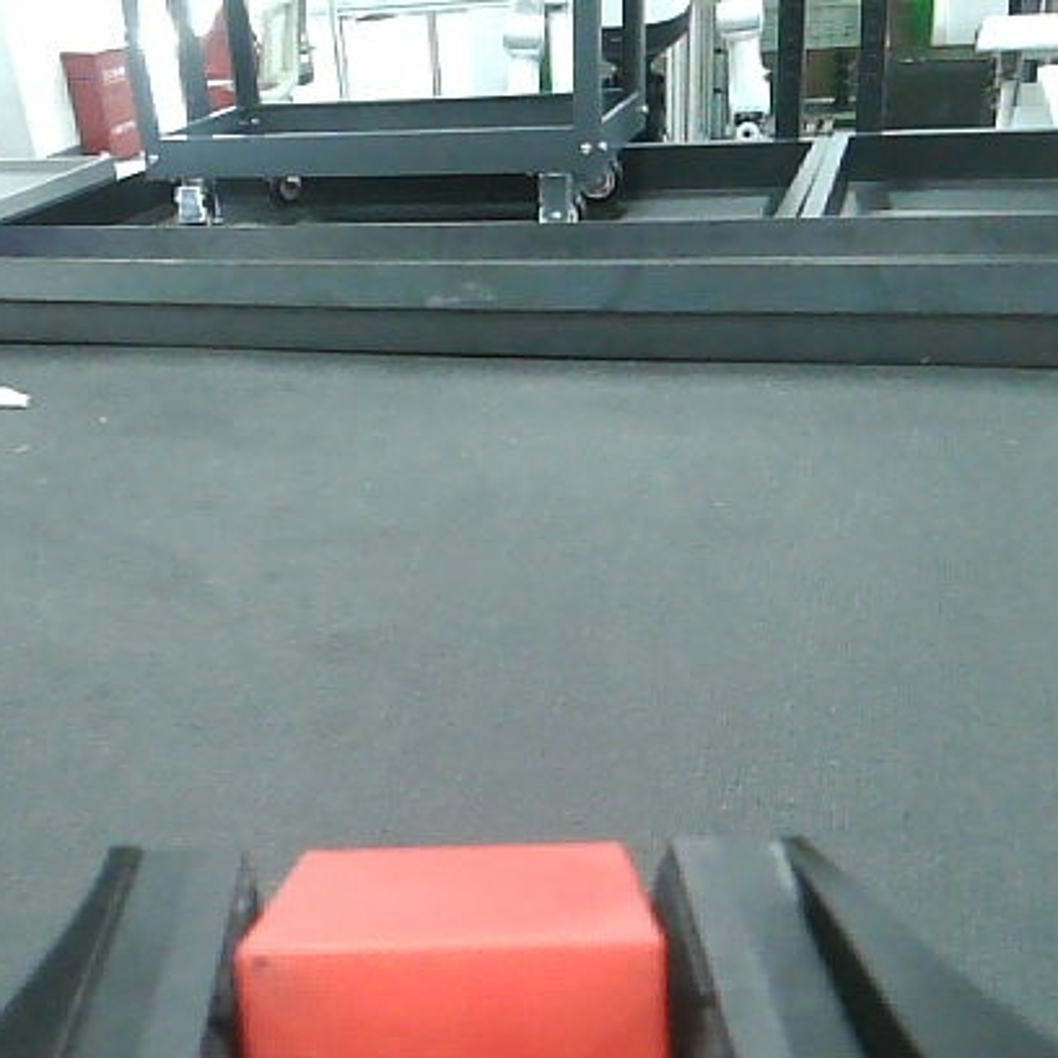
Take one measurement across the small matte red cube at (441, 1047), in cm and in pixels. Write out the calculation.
Real size ~ 3.2 cm
Opposite edges: (241, 1052), (669, 1042)
Apparent size = sqrt((669 - 241)**2 + (1052 - 1042)**2) = 428 px
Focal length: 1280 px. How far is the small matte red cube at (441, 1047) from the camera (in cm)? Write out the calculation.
Depth = focal length * real size / apparent size = 1280 * 3.2 / 428 = 9.6 cm
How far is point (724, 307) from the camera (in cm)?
95.7
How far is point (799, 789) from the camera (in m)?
0.533
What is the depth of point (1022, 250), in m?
1.064
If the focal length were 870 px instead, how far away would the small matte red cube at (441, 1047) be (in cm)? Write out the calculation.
Depth = focal length * real size / apparent size = 870 * 3.2 / 428 = 6.5 cm
